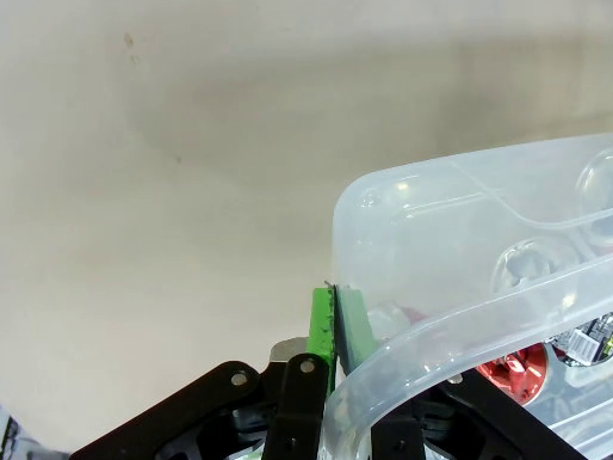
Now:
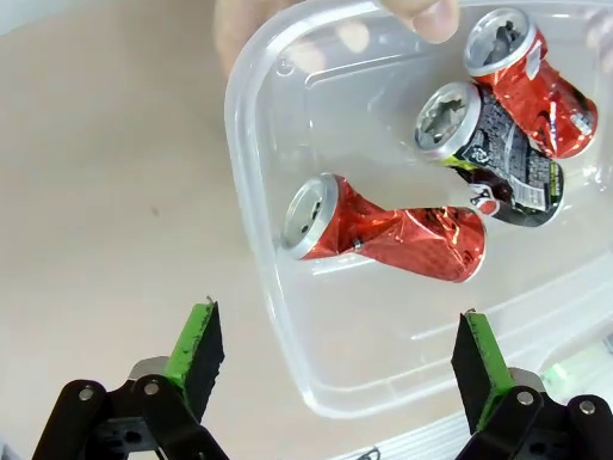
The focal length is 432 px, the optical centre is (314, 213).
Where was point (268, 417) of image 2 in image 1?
[273, 339]
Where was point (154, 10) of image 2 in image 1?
out of view
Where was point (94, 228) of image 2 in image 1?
[58, 63]
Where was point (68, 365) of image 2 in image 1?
[27, 256]
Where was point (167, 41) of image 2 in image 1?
out of view
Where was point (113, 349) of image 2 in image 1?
[78, 232]
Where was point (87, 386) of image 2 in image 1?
on the gripper
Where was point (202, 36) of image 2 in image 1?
out of view
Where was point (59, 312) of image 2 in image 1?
[15, 181]
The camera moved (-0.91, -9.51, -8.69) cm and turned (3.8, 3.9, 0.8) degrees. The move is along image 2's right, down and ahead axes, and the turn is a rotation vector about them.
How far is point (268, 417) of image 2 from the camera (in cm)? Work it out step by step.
Same point in image 1: (273, 339)
Lens distortion: too large to triangulate
Estimated depth ≈ 47.2 cm
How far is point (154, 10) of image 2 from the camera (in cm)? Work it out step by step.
Same point in image 1: out of view, so can't triangulate
Estimated depth ≈ 26.9 cm
